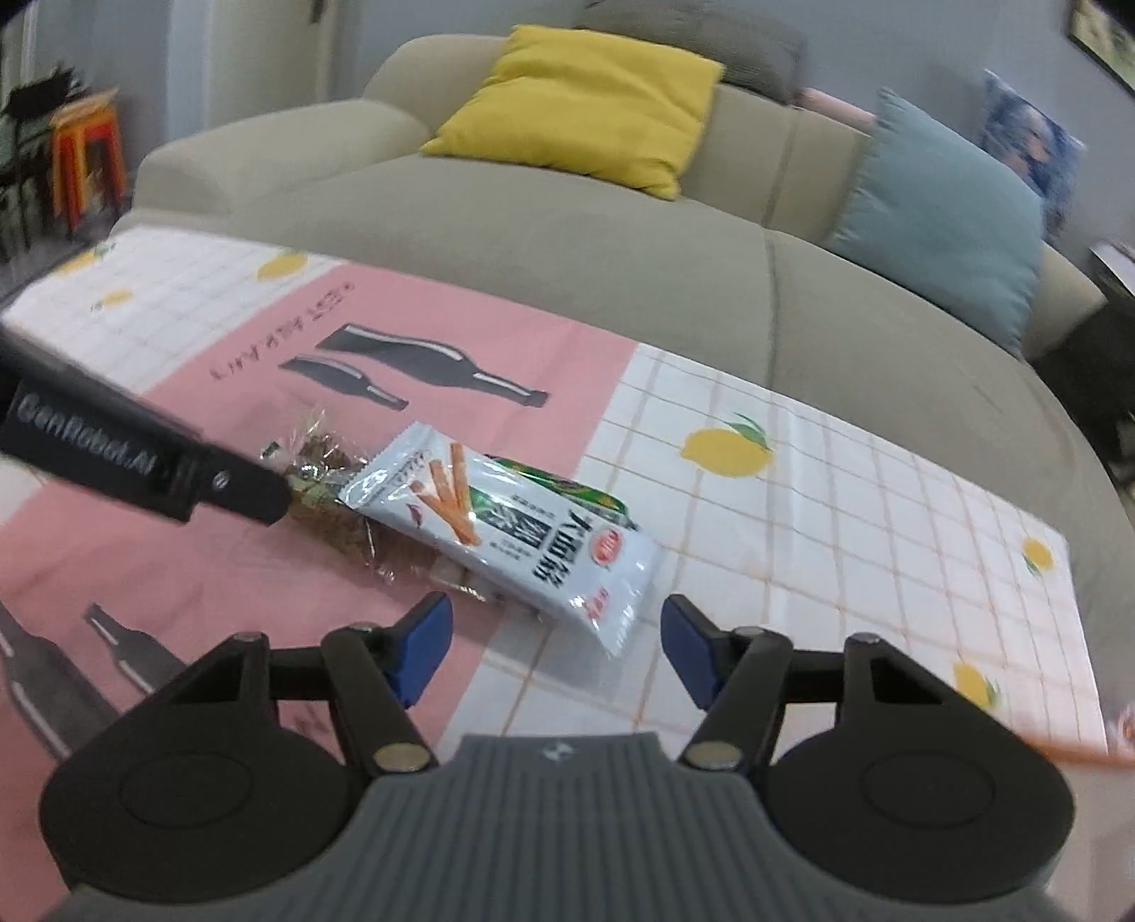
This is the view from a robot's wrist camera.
how long the white stick-snack packet is?
A) 0.14 meters
B) 0.10 meters
A) 0.14 meters

Quick check: how far is the white stick-snack packet located at x=565, y=562 from the yellow cushion located at x=593, y=103?
A) 0.23 meters
B) 0.86 meters
C) 0.44 meters
D) 1.69 meters
B) 0.86 meters

Tell me the distance between the camera and the pale blue cushion located at x=940, y=219.
A) 1.06 meters
B) 0.70 meters
B) 0.70 meters

What distance separates the white stick-snack packet from the camera?
A) 0.14 meters
B) 0.09 meters
C) 0.22 meters
C) 0.22 meters

